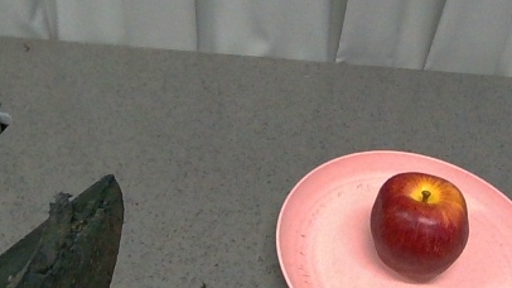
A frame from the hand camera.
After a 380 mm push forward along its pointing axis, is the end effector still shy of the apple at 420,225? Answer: no
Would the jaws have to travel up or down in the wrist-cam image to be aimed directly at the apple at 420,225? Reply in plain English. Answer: The gripper, to aim squarely at the apple at 420,225, must move in the image down.
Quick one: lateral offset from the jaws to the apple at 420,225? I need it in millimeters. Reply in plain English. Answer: Centering the tool tip on the apple at 420,225 calls for a sideways translation of 95 mm to the right.
